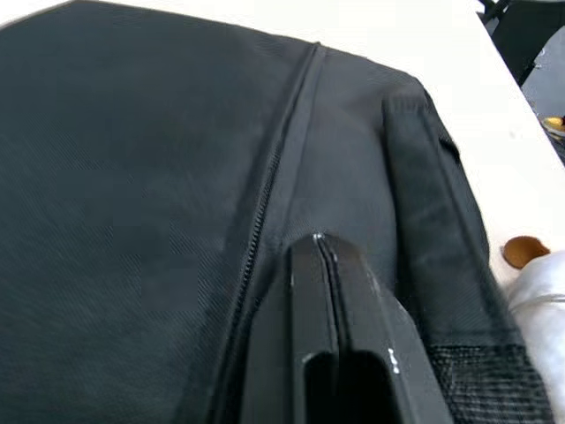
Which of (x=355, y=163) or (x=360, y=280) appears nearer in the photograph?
(x=360, y=280)

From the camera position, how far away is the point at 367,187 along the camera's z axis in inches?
5.10

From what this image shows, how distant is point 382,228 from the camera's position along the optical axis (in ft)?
0.39

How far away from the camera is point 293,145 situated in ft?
0.42

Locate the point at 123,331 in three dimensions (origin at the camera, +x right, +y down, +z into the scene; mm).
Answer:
(-36, 27, 78)

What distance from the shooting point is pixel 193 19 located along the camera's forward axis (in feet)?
0.70

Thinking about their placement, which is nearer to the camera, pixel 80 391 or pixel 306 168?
pixel 80 391

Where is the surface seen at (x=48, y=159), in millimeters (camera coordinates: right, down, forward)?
(-77, -17, 112)

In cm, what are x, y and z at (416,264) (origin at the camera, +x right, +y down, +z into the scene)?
(4.1, 1.6, 10.6)

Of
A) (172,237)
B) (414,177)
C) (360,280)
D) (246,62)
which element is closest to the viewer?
(360,280)

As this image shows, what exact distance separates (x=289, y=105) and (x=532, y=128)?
8.81 inches

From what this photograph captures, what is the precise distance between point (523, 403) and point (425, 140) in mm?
101

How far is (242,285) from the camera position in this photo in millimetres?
86

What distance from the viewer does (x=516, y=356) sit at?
0.08 m

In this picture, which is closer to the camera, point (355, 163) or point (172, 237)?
point (172, 237)

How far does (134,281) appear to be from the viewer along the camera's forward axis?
0.09 m

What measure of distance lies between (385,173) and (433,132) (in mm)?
30

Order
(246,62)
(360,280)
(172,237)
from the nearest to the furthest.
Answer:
(360,280), (172,237), (246,62)

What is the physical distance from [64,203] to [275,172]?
6.3 cm

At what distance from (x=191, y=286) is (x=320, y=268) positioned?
0.03 m

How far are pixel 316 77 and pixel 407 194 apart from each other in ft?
0.29

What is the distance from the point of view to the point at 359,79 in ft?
0.65

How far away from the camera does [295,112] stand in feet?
0.47
